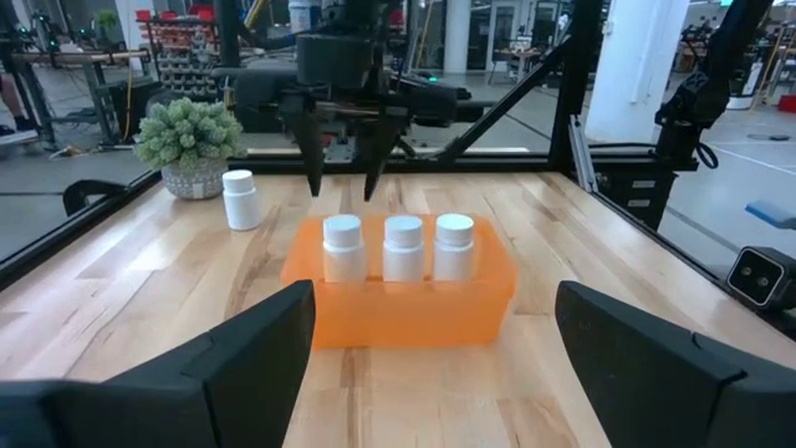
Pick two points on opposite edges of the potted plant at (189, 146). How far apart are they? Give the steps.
True size ≈ 13.7 cm
Endpoints: (162, 172), (227, 112)
Size in the image = √((227 - 162)² + (172 - 112)²) = 88 px
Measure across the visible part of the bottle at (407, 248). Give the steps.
True size ≈ 3.7 cm
Endpoints: (383, 248), (423, 248)
Size in the image = 423 - 383 = 40 px
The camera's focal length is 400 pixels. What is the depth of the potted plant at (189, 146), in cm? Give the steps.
Distance from the camera = focal length × true size / size in the image = 400 × 13.7 / 88 = 62.3 cm
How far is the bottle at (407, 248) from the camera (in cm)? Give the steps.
Distance from the camera = focal length × true size / size in the image = 400 × 3.7 / 40 = 37.0 cm
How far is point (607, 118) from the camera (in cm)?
303.5
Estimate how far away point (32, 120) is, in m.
3.329
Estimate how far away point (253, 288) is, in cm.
43.8
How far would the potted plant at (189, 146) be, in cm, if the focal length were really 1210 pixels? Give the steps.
Distance from the camera = focal length × true size / size in the image = 1210 × 13.7 / 88 = 188.4 cm
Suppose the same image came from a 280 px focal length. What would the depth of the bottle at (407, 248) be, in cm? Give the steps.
Distance from the camera = focal length × true size / size in the image = 280 × 3.7 / 40 = 25.9 cm
